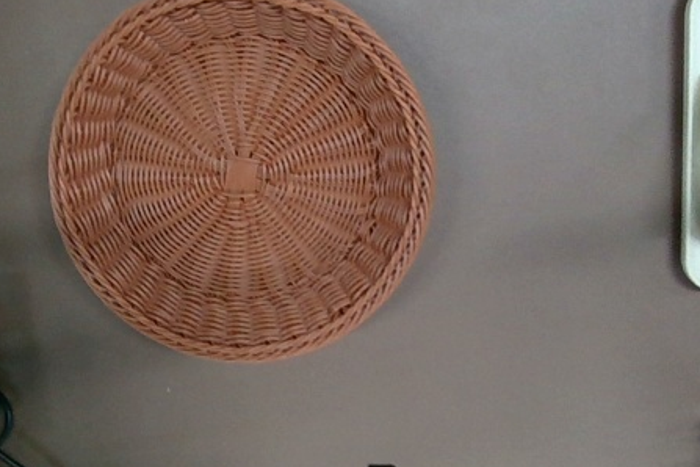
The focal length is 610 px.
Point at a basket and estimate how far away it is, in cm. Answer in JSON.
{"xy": [241, 160], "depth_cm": 50.0}
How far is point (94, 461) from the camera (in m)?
0.58
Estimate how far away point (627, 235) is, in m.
0.52
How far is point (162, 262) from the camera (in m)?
0.52
